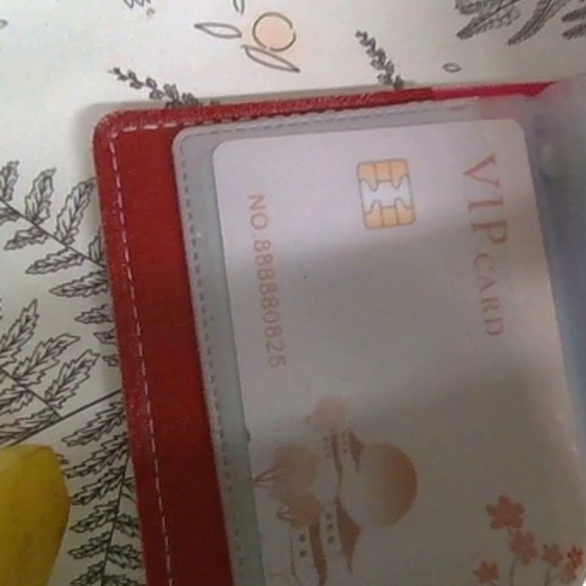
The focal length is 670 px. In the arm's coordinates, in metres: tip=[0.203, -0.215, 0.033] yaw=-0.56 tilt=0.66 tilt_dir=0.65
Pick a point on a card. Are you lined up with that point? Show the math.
Card: pixel (422, 499)
Going straight down, the gripper lands at: (371, 455)
Gap right in the picture ≈ 0.008 m
Gap up in the picture ≈ -0.008 m
Picture right, in the arm's axes = (cos(yaw), sin(yaw)) = (cos(-0.56), sin(-0.56)) = (0.847, -0.531)
Picture up, in the arm's axes = (-sin(yaw), cos(yaw)) = (0.531, 0.847)
Move = gap right · picture right + gap up · picture up = 0.008 · (0.847, -0.531) + (-0.008) · (0.531, 0.847) = (0.003, -0.011) m
Target = tip + move = (0.203, -0.215) + (0.003, -0.011) = (0.206, -0.226) m
Distance to move = √(0.003² + (-0.011)²) = 0.011 m
Lined up (within 0.02 m)? 0.011 < 0.02, so yes
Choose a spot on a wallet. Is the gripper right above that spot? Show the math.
Wallet: pixel (393, 422)
Going straight down, the gripper lands at: (371, 455)
Gap right in the picture ≈ 0.003 m
Gap up in the picture ≈ 0.004 m
Picture right, in the arm's axes = (cos(yaw), sin(yaw)) = (cos(-0.56), sin(-0.56)) = (0.847, -0.531)
Picture up, in the arm's axes = (-sin(yaw), cos(yaw)) = (0.531, 0.847)
Move = gap right · picture right + gap up · picture up = 0.003 · (0.847, -0.531) + 0.004 · (0.531, 0.847) = (0.005, 0.002) m
Target = tip + move = (0.203, -0.215) + (0.005, 0.002) = (0.208, -0.213) m
Distance to move = √(0.005² + 0.002²) = 0.005 m
Lined up (within 0.02 m)? 0.005 < 0.02, so yes
